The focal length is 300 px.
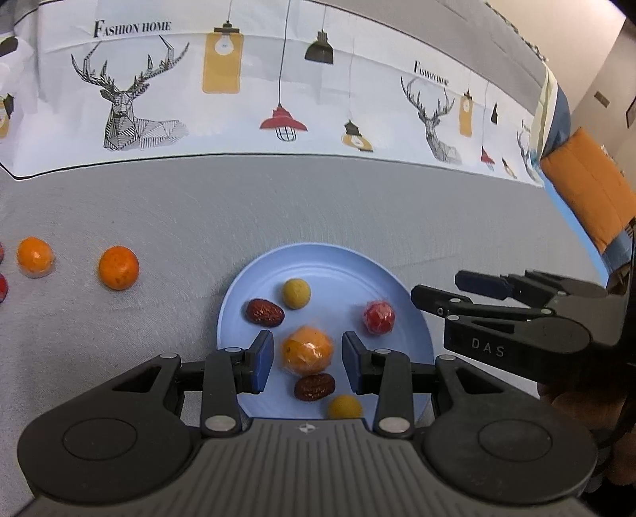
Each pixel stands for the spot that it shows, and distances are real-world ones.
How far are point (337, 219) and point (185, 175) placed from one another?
0.198 m

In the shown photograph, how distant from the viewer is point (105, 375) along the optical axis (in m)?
0.179

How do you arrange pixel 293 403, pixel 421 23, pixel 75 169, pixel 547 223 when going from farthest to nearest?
pixel 547 223 → pixel 421 23 → pixel 75 169 → pixel 293 403

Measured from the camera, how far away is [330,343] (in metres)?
0.233

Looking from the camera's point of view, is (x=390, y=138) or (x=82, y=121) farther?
(x=390, y=138)

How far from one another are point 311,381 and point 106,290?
0.195m

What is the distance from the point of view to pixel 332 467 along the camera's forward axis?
0.157 ft

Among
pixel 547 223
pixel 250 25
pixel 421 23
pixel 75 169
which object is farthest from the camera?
pixel 547 223

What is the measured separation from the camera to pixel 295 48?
1.332 ft

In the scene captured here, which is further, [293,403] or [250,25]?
[250,25]

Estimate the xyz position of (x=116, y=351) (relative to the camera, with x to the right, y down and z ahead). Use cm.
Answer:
(-15.6, 6.9, 19.4)

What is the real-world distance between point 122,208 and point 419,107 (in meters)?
0.614

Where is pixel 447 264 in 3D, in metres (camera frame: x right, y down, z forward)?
(0.194, -0.002, 0.388)

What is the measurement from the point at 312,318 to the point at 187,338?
11.3 centimetres

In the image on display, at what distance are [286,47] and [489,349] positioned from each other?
510 mm

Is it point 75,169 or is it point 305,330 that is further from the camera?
point 75,169

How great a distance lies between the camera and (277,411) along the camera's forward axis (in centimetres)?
20.9

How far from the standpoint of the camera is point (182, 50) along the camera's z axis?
33.9 centimetres

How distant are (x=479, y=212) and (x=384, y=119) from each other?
0.877 feet

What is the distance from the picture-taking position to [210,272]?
10.55 inches

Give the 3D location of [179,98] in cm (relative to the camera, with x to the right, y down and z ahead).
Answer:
(-19.8, -25.1, 36.4)

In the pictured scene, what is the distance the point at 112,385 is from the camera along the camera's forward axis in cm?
6.6

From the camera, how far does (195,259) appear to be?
0.270m
